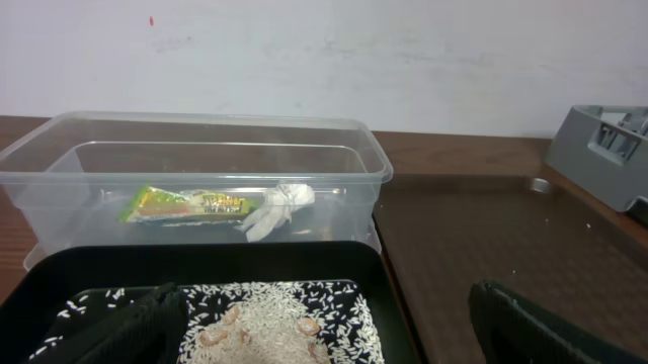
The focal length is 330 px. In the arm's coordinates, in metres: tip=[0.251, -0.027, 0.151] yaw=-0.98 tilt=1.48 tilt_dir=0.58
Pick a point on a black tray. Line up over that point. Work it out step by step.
Black tray: pixel (84, 268)
Going straight down, the gripper lands: below the image
Offset right in the image ≈ -0.180 m
Offset up in the image ≈ 0.122 m
Image right, in the arm's axes = (cos(yaw), sin(yaw)) = (cos(-0.98), sin(-0.98)) = (0.557, -0.830)
Image up, in the arm's axes = (-sin(yaw), cos(yaw)) = (0.830, 0.557)
Move = offset right × image right + offset up × image up = -0.180 × (0.557, -0.830) + 0.122 × (0.830, 0.557) = (0.001, 0.217) m
Target = tip + move = (0.251, -0.027) + (0.001, 0.217) = (0.252, 0.190) m
Length of the move = √(0.001² + 0.217²) = 0.217 m
Lined up to begin with (within 0.02 m)? 0.217 ≥ 0.02, so no
